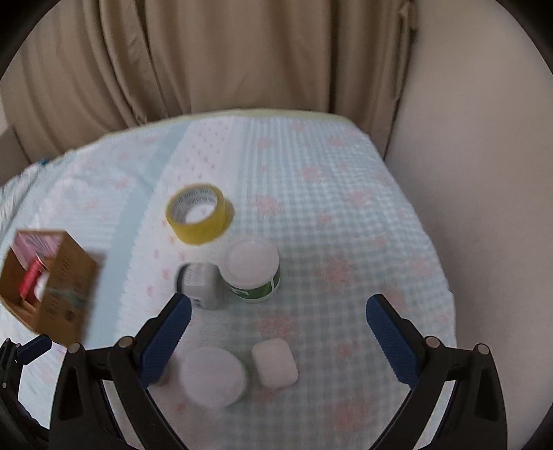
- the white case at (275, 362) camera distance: 0.20 m
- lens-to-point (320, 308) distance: 0.24 m
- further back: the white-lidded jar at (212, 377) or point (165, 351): The white-lidded jar at (212, 377)
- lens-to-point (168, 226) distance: 0.31 m
